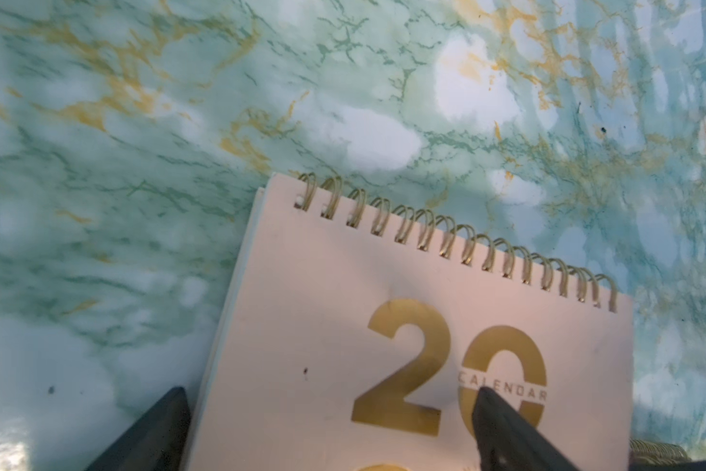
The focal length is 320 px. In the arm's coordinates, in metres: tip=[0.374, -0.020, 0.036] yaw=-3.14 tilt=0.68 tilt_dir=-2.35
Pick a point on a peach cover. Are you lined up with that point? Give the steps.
Peach cover: at (298, 350)
Spot straight below the gripper: (325, 404)
Error right in the picture ≈ -0.007 m
Error up in the picture ≈ 0.015 m
Picture right, in the arm's axes = (cos(yaw), sin(yaw)) = (cos(-3.14), sin(-3.14)) = (-1.000, -0.002)
Picture up, in the arm's axes = (-sin(yaw), cos(yaw)) = (0.002, -1.000)
Move = error right * picture right + error up * picture up = -0.007 * (-1.000, -0.002) + 0.015 * (0.002, -1.000) = (0.007, -0.015) m
Goal = tip + move = (0.374, -0.020) + (0.007, -0.015) = (0.381, -0.035) m
Length of the move = sqrt(0.007^2 + (-0.015)^2) = 0.017 m
Lined up (within 0.02 m)? 0.017 < 0.02, so yes
